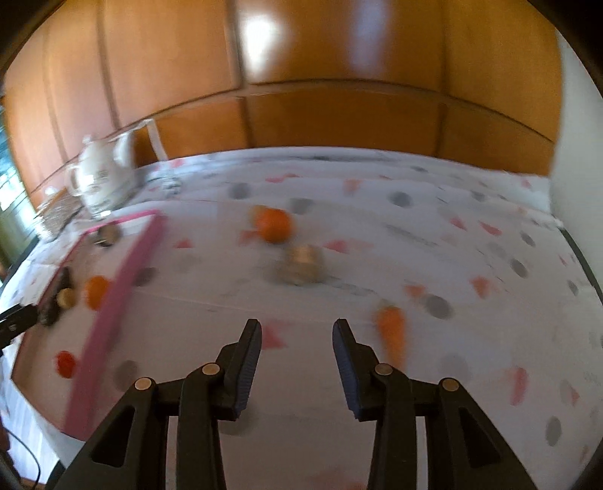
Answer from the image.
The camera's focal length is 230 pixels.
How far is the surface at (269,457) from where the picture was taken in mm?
105 mm
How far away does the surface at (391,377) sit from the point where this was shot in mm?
69 mm
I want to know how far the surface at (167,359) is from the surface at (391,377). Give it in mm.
170 mm
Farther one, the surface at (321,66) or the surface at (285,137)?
the surface at (285,137)
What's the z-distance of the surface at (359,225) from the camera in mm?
266 mm
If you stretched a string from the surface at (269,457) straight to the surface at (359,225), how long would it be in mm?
248 mm
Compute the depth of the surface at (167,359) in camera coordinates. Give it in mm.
157 mm
